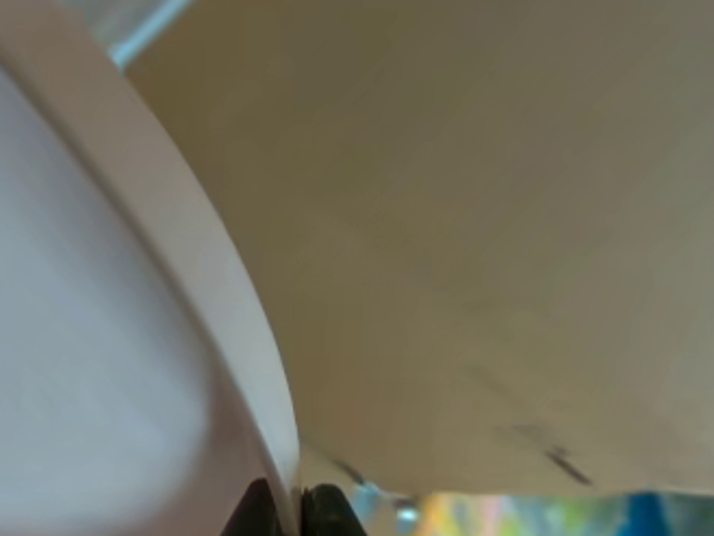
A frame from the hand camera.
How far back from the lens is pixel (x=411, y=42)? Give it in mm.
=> 504 millimeters
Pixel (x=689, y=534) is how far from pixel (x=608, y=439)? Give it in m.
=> 0.395 meters
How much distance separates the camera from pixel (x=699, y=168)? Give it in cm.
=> 49.2 centimeters
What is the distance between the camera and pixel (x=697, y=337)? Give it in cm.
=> 60.2 centimeters
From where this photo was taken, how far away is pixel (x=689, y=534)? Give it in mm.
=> 1044 millimeters
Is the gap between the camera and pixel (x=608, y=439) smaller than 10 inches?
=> No
